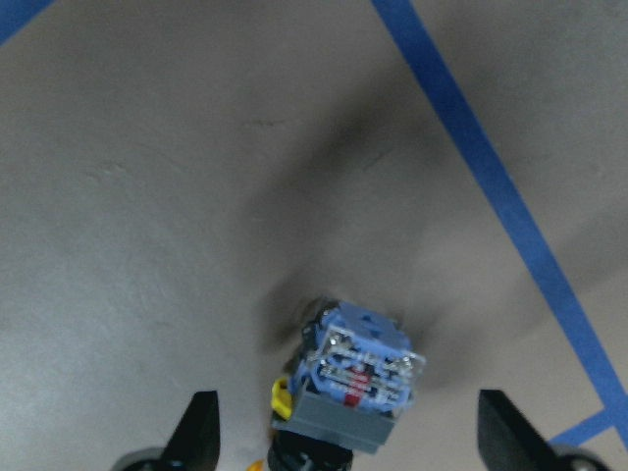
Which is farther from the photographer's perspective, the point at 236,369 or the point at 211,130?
the point at 236,369

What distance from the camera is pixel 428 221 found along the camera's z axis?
15.5 cm

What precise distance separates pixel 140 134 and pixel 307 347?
0.09m

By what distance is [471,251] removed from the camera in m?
0.16

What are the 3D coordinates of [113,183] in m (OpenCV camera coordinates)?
(-0.067, -0.017, 0.148)

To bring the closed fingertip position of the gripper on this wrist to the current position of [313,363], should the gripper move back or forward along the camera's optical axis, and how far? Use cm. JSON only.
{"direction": "back", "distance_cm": 2.2}

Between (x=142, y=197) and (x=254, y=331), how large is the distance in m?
0.06

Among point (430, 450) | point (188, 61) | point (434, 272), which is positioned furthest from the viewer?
point (430, 450)

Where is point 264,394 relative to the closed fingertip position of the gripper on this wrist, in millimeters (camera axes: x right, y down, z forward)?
(-32, 2, 11)

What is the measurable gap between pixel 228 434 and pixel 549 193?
0.482 ft

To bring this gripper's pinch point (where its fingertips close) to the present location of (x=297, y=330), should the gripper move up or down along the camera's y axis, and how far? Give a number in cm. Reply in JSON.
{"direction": "up", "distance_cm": 2.4}

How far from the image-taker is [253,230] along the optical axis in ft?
0.51

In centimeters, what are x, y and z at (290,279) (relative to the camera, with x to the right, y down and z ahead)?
(-1.0, 1.6, 15.9)

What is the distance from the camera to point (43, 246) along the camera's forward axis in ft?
0.50

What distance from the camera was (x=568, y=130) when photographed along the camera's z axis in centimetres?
15.0

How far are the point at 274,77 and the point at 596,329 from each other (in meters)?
0.15

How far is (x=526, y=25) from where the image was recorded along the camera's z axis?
0.14 m

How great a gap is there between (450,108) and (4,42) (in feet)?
0.45

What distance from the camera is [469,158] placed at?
150 mm

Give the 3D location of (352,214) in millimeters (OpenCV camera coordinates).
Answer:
(12, -7, 153)

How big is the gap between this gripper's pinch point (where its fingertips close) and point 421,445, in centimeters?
4.4

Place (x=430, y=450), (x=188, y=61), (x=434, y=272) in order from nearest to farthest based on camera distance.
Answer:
(x=188, y=61)
(x=434, y=272)
(x=430, y=450)

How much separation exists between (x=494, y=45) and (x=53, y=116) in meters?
0.14

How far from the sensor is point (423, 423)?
178 millimetres

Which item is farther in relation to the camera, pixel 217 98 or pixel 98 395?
pixel 98 395

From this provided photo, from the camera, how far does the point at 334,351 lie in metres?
0.14
